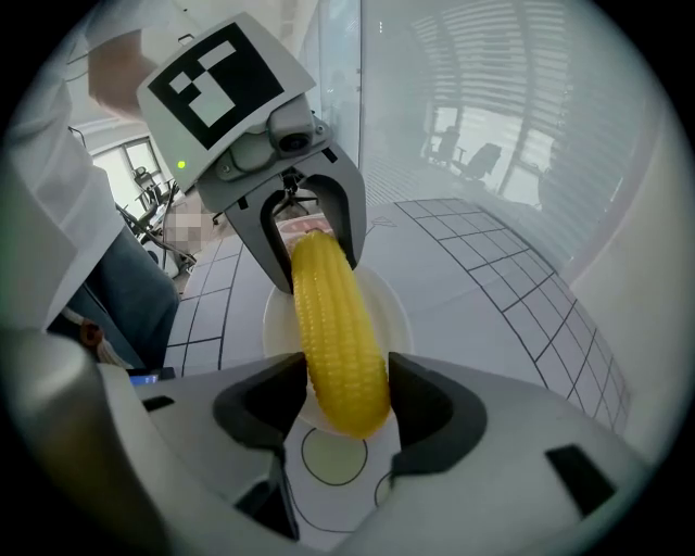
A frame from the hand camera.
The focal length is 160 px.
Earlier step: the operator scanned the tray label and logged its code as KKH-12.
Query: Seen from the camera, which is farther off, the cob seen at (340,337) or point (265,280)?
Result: Point (265,280).
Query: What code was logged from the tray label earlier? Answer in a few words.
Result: KKH-12
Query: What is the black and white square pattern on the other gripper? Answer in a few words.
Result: A visual tracking marker
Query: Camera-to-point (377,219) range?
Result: About 27 cm.
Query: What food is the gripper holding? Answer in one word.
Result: Corn
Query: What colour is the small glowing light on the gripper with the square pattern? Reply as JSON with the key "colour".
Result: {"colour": "green"}
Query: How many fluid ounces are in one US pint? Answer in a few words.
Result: 16 fluid ounces
